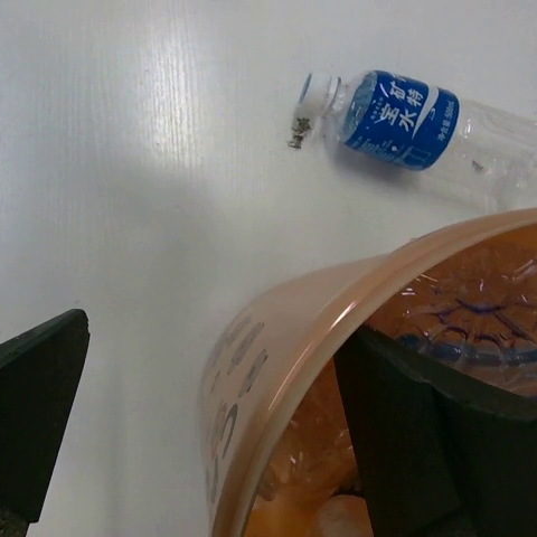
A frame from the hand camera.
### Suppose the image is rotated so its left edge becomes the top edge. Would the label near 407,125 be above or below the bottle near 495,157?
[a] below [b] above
b

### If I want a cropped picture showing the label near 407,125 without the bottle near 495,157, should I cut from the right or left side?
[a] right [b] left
a

